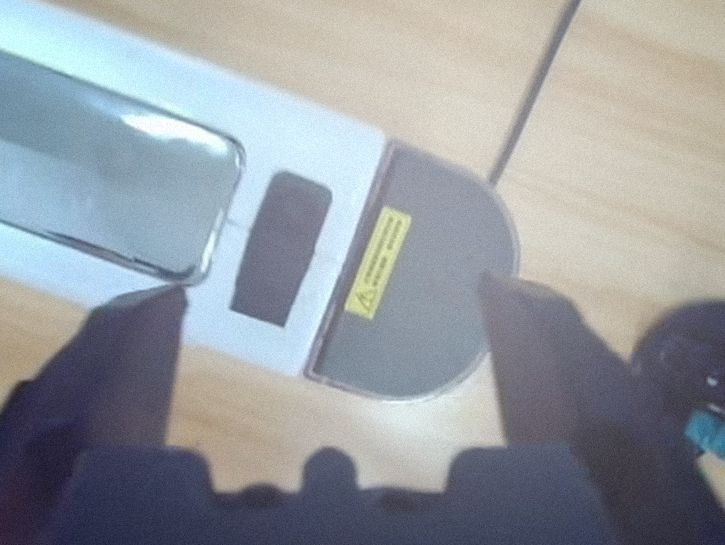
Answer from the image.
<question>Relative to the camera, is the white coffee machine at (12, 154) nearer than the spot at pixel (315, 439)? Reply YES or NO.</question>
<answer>YES</answer>
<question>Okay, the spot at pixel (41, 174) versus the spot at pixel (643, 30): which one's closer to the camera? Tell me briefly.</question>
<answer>The spot at pixel (41, 174) sits closer.</answer>
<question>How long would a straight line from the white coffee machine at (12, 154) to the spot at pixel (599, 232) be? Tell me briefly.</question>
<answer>Looks like 36.1 centimeters.</answer>
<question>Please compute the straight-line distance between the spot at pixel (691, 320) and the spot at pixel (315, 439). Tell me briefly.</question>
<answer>approx 27.6 centimeters</answer>
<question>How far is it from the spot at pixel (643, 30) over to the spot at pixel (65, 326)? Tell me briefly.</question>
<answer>I get 44.2 centimeters.</answer>
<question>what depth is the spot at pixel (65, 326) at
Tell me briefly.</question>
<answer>I'd estimate 39.4 centimeters.</answer>
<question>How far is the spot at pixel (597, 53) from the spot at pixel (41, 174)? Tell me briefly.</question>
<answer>About 36.2 centimeters, straight-line.</answer>
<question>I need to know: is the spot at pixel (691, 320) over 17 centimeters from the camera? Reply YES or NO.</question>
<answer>YES</answer>
